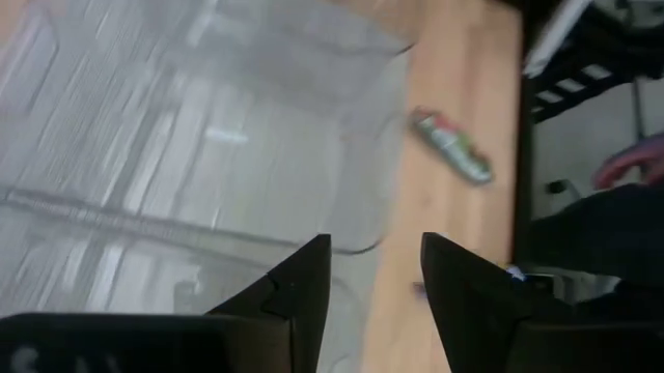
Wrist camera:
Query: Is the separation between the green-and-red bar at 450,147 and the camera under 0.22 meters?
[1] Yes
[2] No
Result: 2
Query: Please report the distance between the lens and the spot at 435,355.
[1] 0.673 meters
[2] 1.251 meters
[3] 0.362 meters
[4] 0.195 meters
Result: 3
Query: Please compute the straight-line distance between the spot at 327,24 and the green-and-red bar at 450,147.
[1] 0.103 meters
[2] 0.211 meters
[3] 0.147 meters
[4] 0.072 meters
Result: 2
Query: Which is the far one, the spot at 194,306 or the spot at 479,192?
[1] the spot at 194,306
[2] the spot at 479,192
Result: 2
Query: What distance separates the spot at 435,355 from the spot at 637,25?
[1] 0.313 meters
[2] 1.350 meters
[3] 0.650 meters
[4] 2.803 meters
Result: 3
